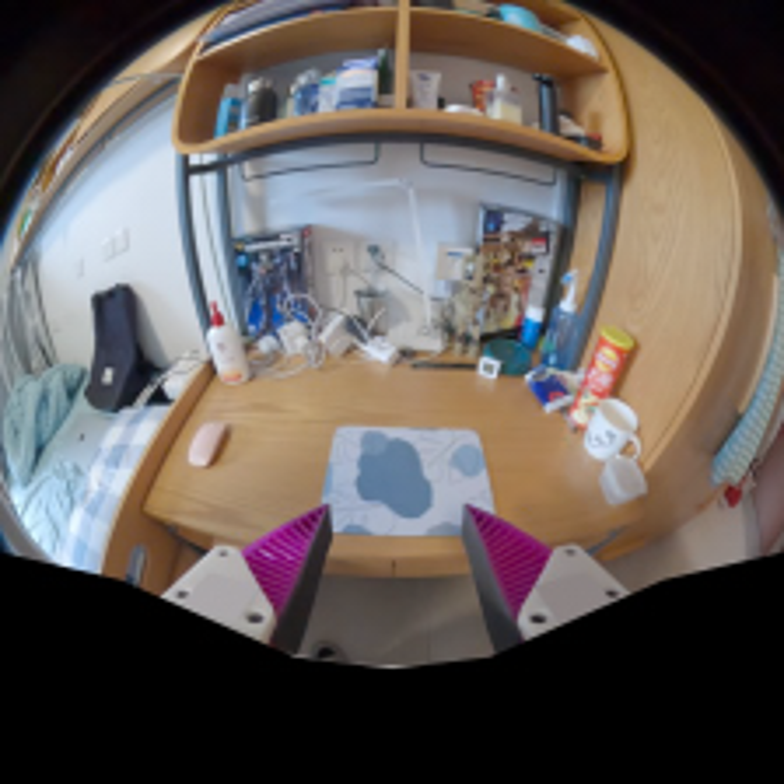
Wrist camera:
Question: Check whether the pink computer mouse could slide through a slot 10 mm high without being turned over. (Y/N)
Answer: N.

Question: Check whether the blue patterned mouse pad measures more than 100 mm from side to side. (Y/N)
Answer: Y.

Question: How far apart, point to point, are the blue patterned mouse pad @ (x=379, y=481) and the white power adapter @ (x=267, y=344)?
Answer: Roughly 514 mm in a straight line.

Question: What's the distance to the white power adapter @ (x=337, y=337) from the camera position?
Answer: That's 712 mm.

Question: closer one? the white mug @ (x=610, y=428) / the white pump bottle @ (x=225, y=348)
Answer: The closer one is the white mug.

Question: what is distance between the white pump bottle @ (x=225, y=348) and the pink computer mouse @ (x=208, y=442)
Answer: Just about 220 mm.

